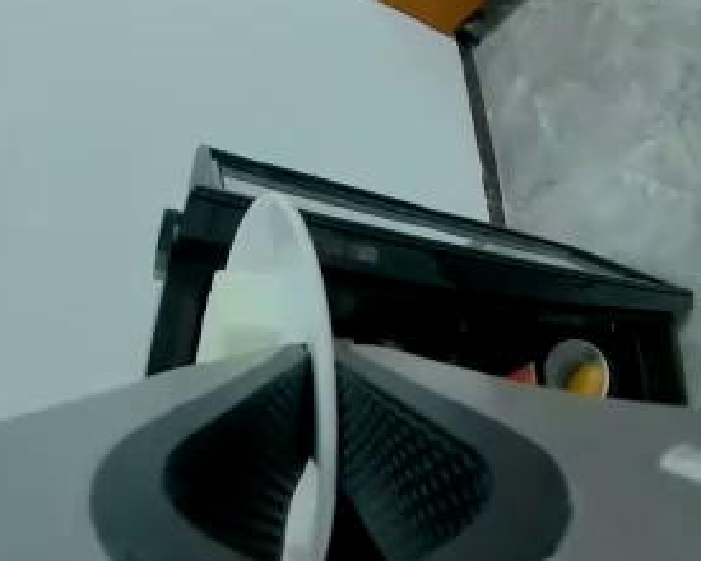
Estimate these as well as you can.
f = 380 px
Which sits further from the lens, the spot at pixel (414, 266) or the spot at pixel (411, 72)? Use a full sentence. Between the spot at pixel (411, 72) and the spot at pixel (414, 266), the one lying at greater depth is the spot at pixel (411, 72).
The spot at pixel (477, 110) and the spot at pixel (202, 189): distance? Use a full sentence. A string stretched from the spot at pixel (477, 110) to the spot at pixel (202, 189) would measure 1440 mm.
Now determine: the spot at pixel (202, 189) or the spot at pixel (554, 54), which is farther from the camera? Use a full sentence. Comparing how far the spot at pixel (202, 189) and the spot at pixel (554, 54) are from the camera, the farther is the spot at pixel (554, 54).
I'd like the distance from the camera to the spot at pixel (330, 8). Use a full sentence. Looking through the camera, the spot at pixel (330, 8) is about 1137 mm away.
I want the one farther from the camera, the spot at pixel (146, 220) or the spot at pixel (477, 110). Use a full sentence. Of the spot at pixel (146, 220) and the spot at pixel (477, 110), the camera is farther from the spot at pixel (477, 110).
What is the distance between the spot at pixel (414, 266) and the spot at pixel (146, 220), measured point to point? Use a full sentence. The estimated distance from the spot at pixel (146, 220) to the spot at pixel (414, 266) is 609 mm.
